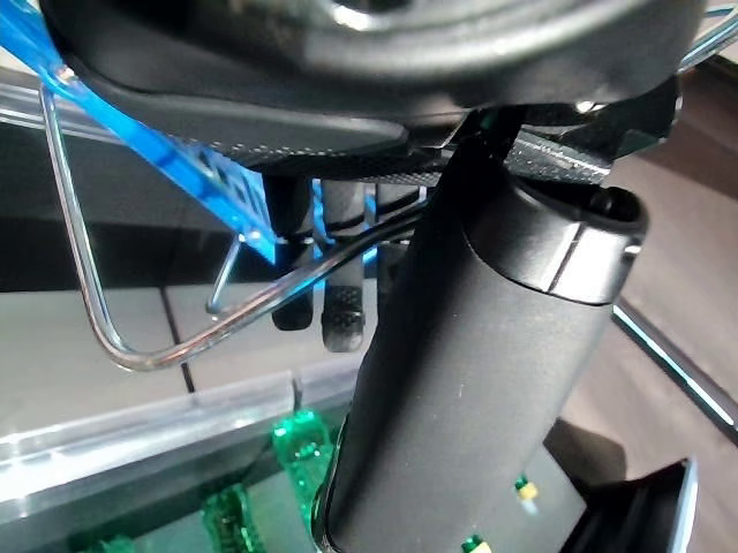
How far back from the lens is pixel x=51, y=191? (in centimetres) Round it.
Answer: roughly 48 cm
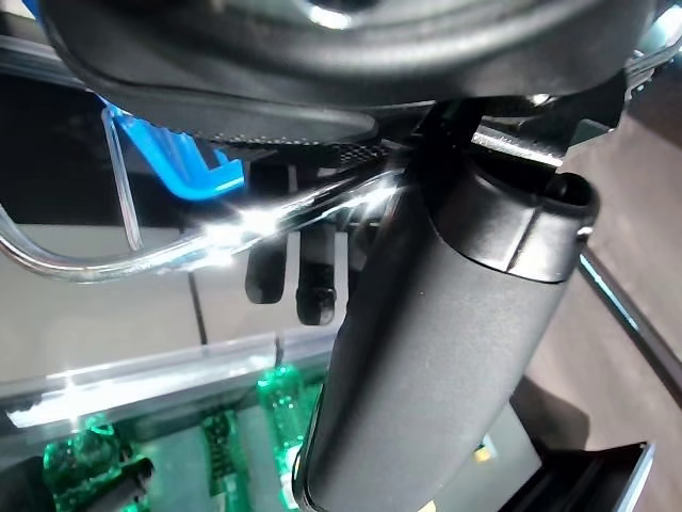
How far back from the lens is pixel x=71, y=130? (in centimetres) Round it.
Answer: roughly 47 cm
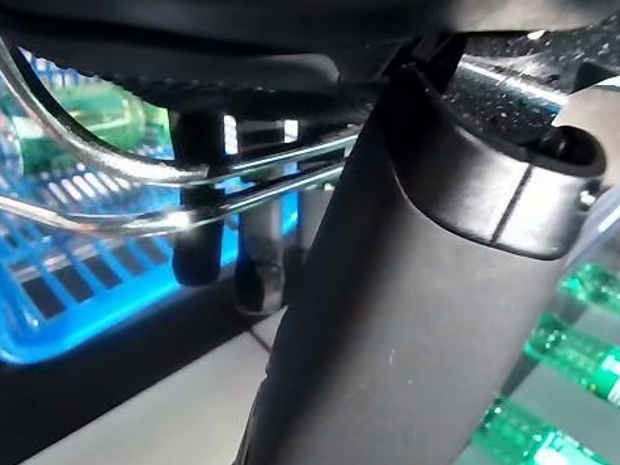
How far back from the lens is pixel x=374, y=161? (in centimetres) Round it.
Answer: roughly 7 cm
